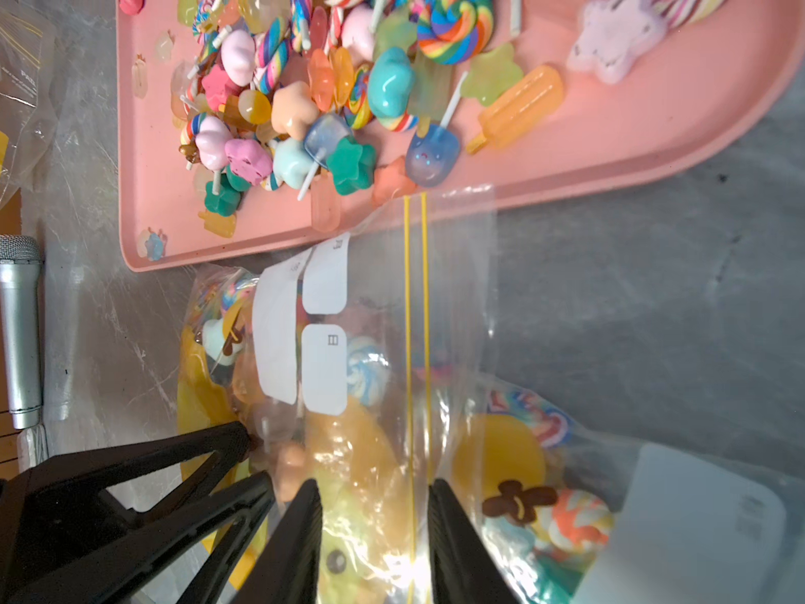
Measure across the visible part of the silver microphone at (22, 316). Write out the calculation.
Physical size ≈ 23.2 cm
Edge pixels: (12, 235), (37, 423)
Size in pixels = √((37 − 12)² + (423 − 235)²) = 190 px
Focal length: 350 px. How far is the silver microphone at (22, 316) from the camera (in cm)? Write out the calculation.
Distance = focal length × physical size ÷ size in pixels = 350 × 23.2 ÷ 190 = 42.7 cm
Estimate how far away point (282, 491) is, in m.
0.151
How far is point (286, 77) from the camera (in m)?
0.176
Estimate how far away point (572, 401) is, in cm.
12.1
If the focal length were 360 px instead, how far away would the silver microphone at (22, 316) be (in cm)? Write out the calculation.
Distance = focal length × physical size ÷ size in pixels = 360 × 23.2 ÷ 190 = 44.0 cm
